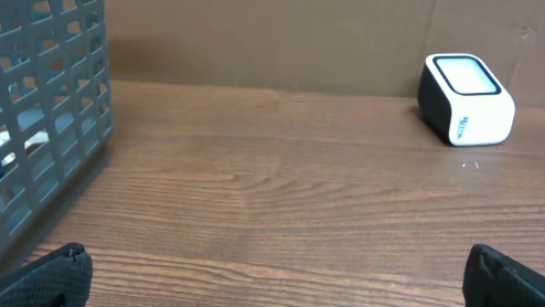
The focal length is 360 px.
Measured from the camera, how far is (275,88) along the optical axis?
24.93 inches

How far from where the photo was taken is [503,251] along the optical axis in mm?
322

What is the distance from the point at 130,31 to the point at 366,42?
0.412 metres

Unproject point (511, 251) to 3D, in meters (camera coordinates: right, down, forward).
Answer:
(0.214, 0.087, 0.322)

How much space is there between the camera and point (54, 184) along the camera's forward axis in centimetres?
32.0

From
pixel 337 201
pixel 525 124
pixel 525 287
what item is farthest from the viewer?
pixel 525 124

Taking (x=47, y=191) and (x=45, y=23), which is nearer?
(x=45, y=23)

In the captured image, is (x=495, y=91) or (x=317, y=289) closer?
(x=317, y=289)

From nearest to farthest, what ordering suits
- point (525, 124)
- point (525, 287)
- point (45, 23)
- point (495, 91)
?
point (525, 287) → point (45, 23) → point (495, 91) → point (525, 124)

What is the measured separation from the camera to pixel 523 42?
0.542 metres

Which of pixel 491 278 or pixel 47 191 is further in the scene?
pixel 47 191

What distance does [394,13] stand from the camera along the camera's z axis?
21.49 inches

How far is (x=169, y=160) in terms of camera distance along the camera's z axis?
1.428ft

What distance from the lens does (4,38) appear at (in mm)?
227

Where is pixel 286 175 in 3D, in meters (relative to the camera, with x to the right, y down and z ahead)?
(0.016, 0.024, 0.415)

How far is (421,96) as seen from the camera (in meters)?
0.529

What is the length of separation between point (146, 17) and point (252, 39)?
0.625 feet

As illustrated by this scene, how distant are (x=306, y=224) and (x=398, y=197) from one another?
0.111m

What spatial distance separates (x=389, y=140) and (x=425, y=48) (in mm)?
194

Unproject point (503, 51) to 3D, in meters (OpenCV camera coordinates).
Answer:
(0.365, -0.161, 0.552)

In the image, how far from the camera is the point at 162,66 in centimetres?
65.3

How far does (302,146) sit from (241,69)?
23.5 centimetres
